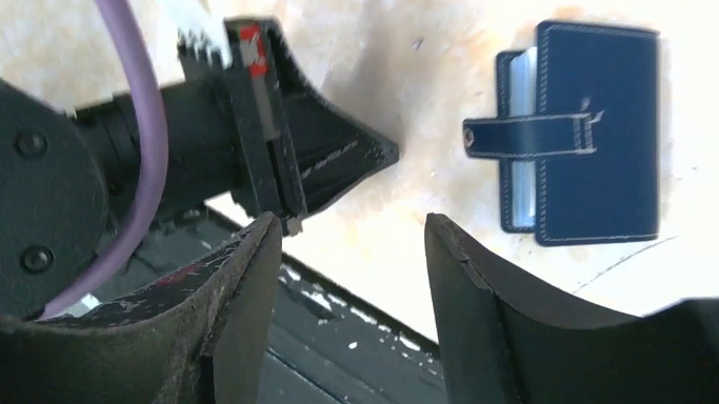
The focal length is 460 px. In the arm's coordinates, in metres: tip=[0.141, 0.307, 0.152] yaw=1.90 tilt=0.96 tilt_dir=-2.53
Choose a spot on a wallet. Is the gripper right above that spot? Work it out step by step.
Wallet: at (568, 137)
Spot straight below the gripper: (443, 199)
Gap right in the image ~ 0.069 m
Gap up in the image ~ 0.032 m
Image right, in the arm's axes = (cos(yaw), sin(yaw)) = (cos(1.90), sin(1.90)) = (-0.323, 0.946)
Image up, in the arm's axes = (-sin(yaw), cos(yaw)) = (-0.946, -0.323)
Move = gap right * image right + gap up * image up = 0.069 * (-0.323, 0.946) + 0.032 * (-0.946, -0.323) = (-0.053, 0.055) m
New position = tip + move = (0.141, 0.307) + (-0.053, 0.055) = (0.088, 0.362) m
Length of the move = sqrt((-0.053)**2 + 0.055**2) = 0.076 m
Lined up (within 0.02 m)? 0.076 >= 0.02, so no
